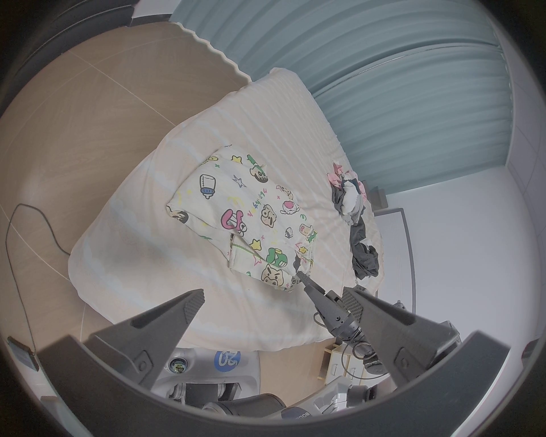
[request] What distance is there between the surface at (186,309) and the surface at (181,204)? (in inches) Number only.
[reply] 5.9
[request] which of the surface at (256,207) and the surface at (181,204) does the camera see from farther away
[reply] surface at (256,207)
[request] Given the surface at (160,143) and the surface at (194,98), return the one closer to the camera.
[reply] surface at (160,143)
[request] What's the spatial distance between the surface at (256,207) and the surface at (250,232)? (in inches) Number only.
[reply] 1.8
